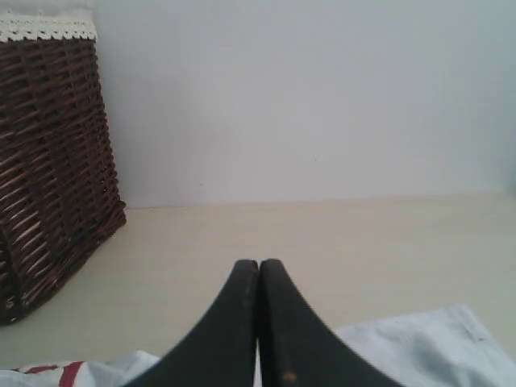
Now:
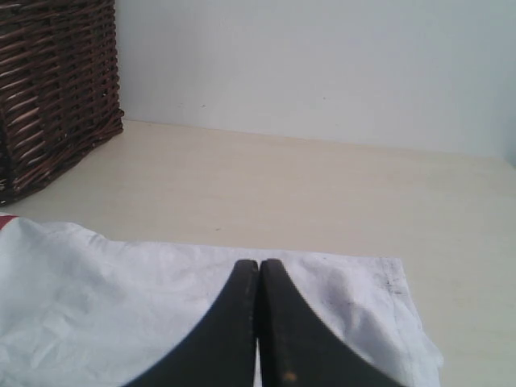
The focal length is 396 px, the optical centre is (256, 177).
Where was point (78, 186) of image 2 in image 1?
[86, 289]
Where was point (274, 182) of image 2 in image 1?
[278, 253]
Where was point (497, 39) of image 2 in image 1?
[471, 81]
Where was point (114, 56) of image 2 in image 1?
[110, 153]
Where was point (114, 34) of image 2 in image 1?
[107, 134]
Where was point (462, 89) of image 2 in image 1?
[447, 131]
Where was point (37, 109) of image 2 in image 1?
[39, 222]
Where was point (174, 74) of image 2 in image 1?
[169, 160]
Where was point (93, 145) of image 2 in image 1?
[97, 243]
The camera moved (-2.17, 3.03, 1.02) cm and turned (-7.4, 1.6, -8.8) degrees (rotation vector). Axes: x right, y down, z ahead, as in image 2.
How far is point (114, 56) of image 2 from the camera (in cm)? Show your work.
Match in image 1: (110, 153)
Lens distortion: small
With the camera's turn undone = (110, 153) rotated by (7.4, -1.6, 8.8) degrees = (104, 77)
Parallax in y = 77 − 56 = 21 px
Pixels from centre = 77 − 177 = -100 px
Depth = (focal length × move down − pixels from centre × move ahead) ÷ parallax = (396 × 3.03 − (-100) × 1.02) ÷ 21 = (1199.88 − (-102)) ÷ 21 = 1301.88 ÷ 21 = 62.0 cm
